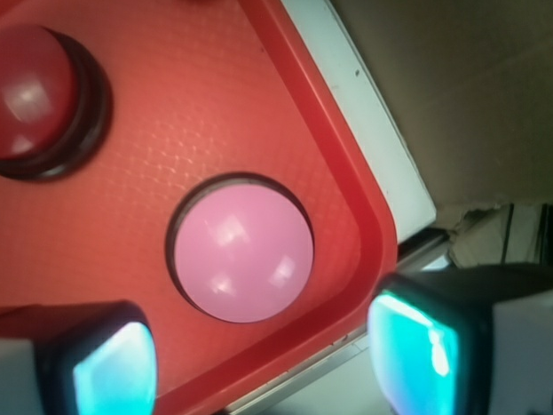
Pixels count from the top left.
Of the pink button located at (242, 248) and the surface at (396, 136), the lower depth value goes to the pink button located at (242, 248).
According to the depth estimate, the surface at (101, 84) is 15 cm from the camera.
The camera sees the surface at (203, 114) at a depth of 18 cm.
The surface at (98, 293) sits 16 cm from the camera.
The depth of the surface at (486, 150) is 16 cm.
